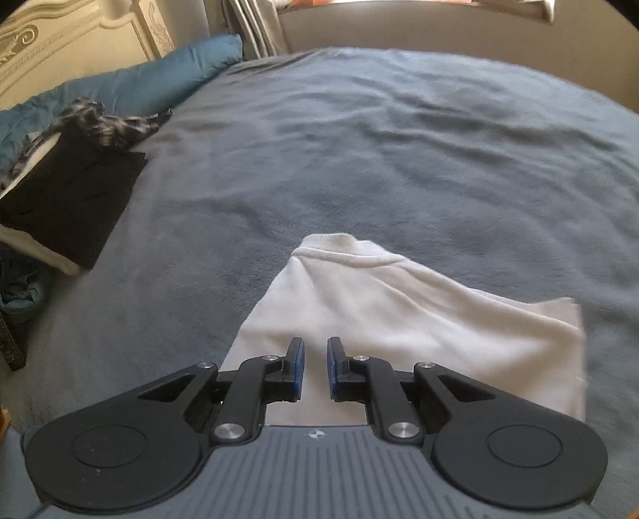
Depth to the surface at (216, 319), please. ~25.2 centimetres
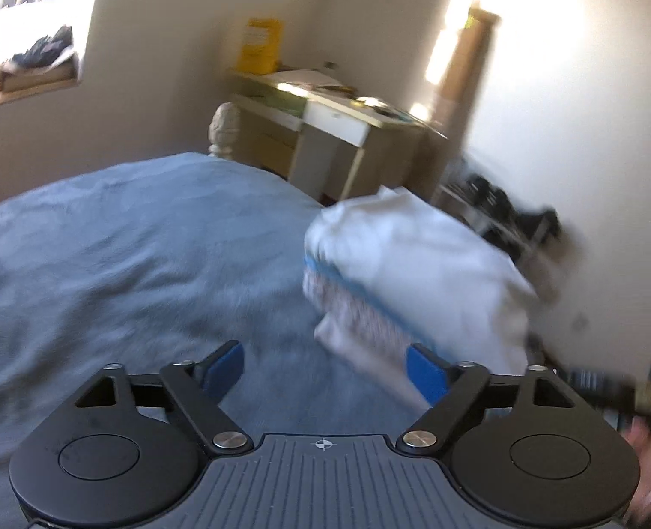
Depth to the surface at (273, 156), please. ~170.3 centimetres
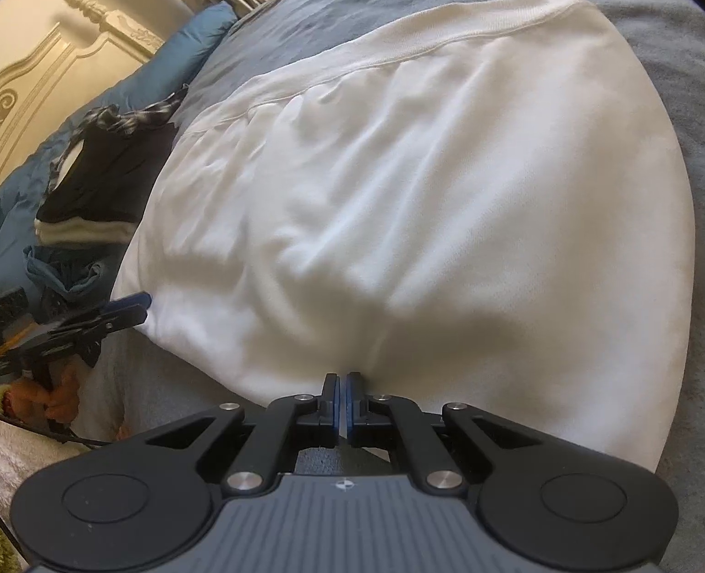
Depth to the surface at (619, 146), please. ~11.1 centimetres
